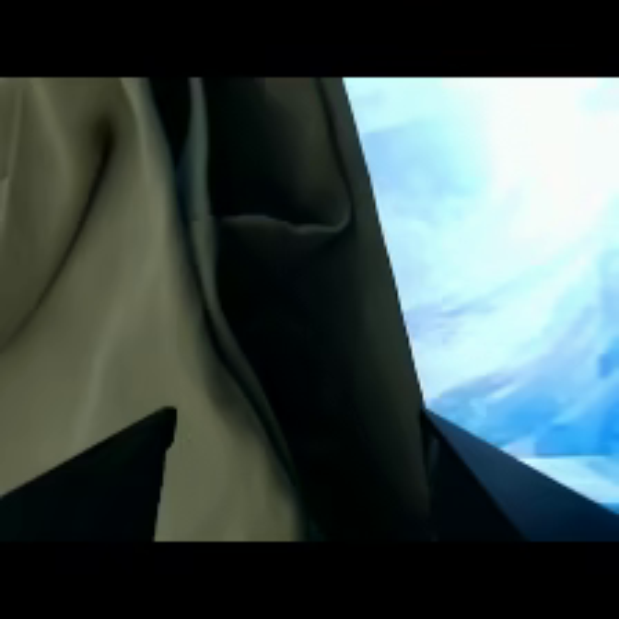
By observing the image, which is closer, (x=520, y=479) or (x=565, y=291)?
(x=520, y=479)

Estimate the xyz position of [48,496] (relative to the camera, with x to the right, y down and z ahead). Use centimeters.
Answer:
(-4.0, 2.7, 11.3)

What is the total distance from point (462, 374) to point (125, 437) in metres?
0.108

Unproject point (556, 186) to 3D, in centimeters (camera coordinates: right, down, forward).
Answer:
(7.5, -4.1, 16.5)

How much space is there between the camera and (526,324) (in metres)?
0.181

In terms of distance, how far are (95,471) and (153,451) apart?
23mm

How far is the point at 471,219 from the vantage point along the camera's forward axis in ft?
0.598

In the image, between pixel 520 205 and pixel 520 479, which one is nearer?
pixel 520 479

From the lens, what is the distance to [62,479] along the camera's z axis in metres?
0.120

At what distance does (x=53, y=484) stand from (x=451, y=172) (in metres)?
0.135

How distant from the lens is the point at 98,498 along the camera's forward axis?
11.8 cm

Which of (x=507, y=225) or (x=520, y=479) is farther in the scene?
(x=507, y=225)

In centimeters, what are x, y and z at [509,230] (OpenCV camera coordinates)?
(6.7, -3.1, 17.6)

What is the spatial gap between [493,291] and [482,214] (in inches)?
0.89

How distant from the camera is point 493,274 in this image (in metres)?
0.183

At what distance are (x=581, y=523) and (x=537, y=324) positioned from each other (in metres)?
0.084

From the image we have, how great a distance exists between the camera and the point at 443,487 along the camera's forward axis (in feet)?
0.487

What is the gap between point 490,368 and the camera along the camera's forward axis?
19.2 cm

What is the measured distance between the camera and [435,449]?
0.497 feet

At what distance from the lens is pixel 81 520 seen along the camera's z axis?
0.110 meters
